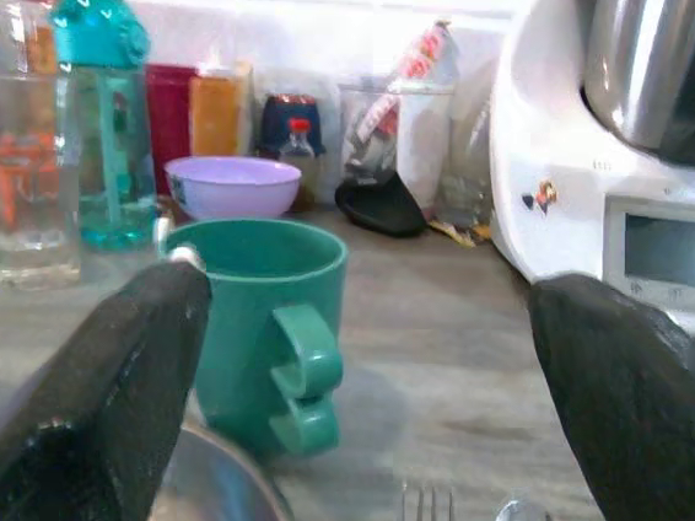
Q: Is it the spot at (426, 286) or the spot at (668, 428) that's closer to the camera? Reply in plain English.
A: The spot at (668, 428), I think.
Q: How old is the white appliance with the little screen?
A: I can't tell its age from a photo.
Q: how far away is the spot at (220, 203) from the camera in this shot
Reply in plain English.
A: I'd estimate 18.5 inches.
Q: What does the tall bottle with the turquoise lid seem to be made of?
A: It looks like it's made of clear, tinted plastic.
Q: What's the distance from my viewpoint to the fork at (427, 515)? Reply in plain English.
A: Roughly 7.8 inches.
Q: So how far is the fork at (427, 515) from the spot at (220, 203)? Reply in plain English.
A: 13.7 inches or so.
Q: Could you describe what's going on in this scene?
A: A gripper with two dark fingers is reaching over a greyish countertop, with a green mug close to its left finger. Behind the mug are a pale purple bowl, bottles and various containers, while a white appliance with a metal jug stands on the right. Part of a fork and a shiny round metal object show along the bottom edge.
